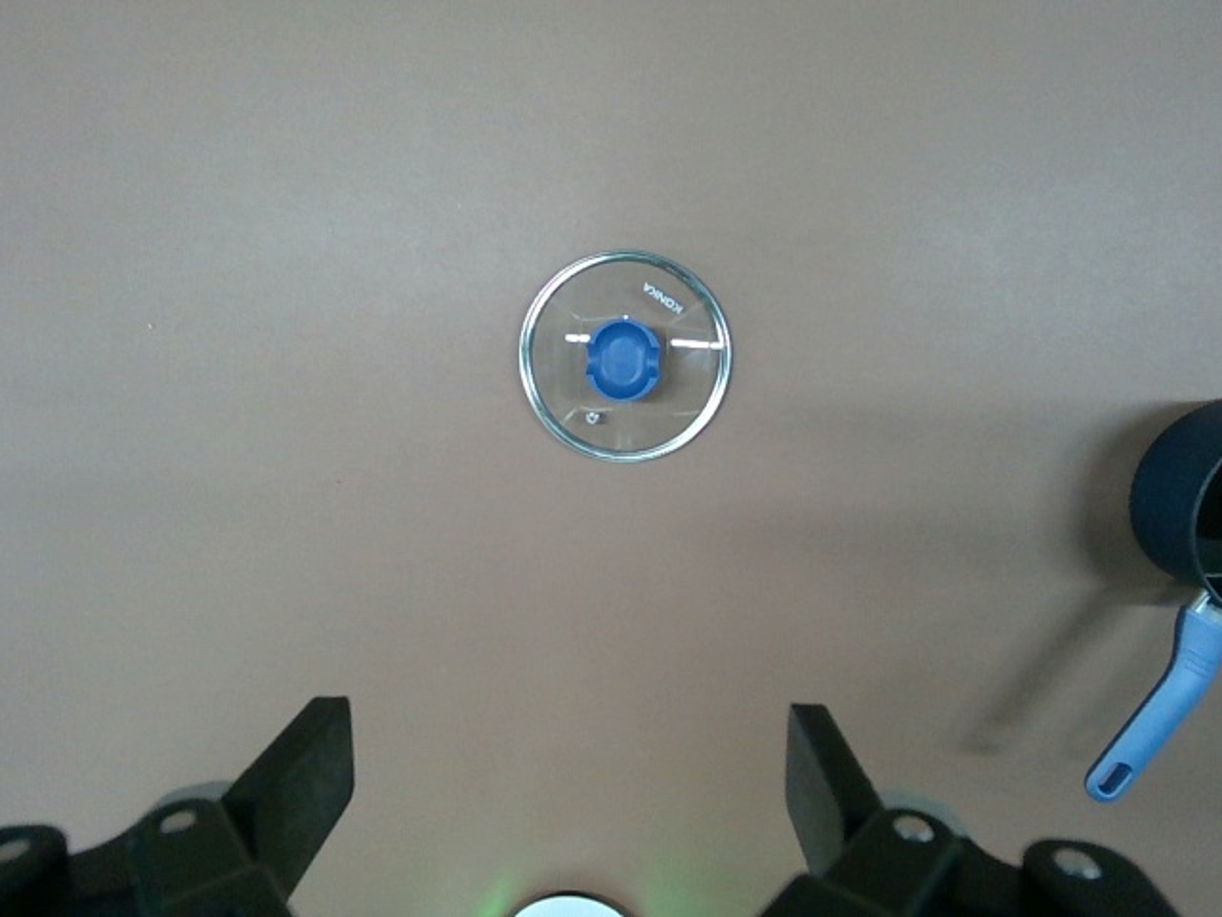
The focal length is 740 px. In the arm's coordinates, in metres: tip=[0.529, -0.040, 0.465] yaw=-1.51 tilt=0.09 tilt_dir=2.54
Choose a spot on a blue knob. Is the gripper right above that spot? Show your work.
Blue knob: pixel (621, 352)
Where the gripper would land: (634, 452)
Error right in the image ≈ -0.007 m
Error up in the image ≈ 0.085 m
Image right, in the arm's axes = (cos(yaw), sin(yaw)) = (cos(-1.51), sin(-1.51)) = (0.061, -0.998)
Image up, in the arm's axes = (-sin(yaw), cos(yaw)) = (0.998, 0.061)
Move = error right × image right + error up × image up = -0.007 × (0.061, -0.998) + 0.085 × (0.998, 0.061) = (0.084, 0.012) m
Target = tip + move = (0.529, -0.040) + (0.084, 0.012) = (0.613, -0.028) m
Distance to move = √(0.084² + 0.012²) = 0.085 m
Lined up (within 0.02 m)? 0.085 ≥ 0.02, so no
